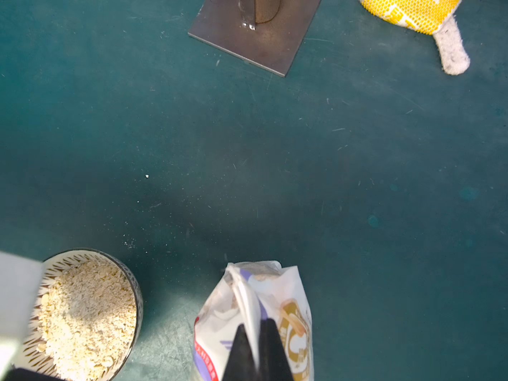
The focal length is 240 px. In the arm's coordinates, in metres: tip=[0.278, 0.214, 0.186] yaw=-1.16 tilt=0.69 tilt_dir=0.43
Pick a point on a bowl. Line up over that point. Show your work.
Bowl: at (30, 358)
Where the gripper would land: (249, 291)
Error right in the picture: about -0.191 m
Error up in the picture: about -0.050 m
Picture right, in the arm's axes = (cos(yaw), sin(yaw)) = (cos(-1.16), sin(-1.16)) = (0.399, -0.917)
Picture up, in the arm's axes = (-sin(yaw), cos(yaw)) = (0.917, 0.399)
Move = error right * picture right + error up * picture up = -0.191 * (0.399, -0.917) + (-0.050) * (0.917, 0.399) = (-0.122, 0.155) m
Goal = tip + move = (0.278, 0.214) + (-0.122, 0.155) = (0.156, 0.369) m
Distance to move = sqrt((-0.122)^2 + 0.155^2) = 0.197 m
Already lined up (within 0.02 m)? 0.197 >= 0.02, so no
